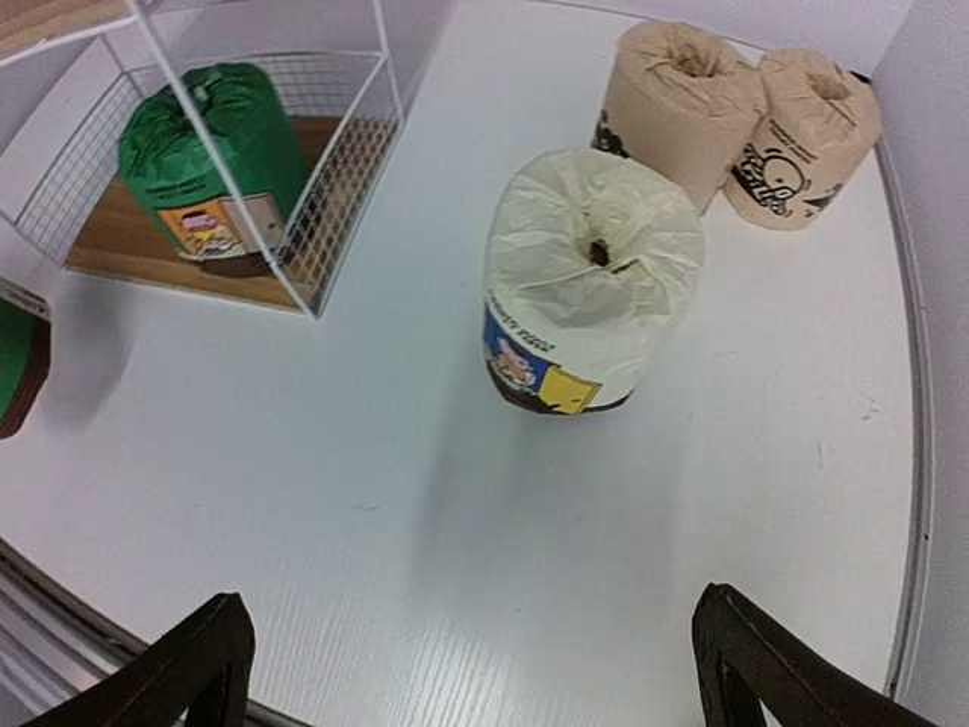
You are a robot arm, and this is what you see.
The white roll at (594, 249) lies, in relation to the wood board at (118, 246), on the right side of it in the image.
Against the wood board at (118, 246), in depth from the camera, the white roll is closer.
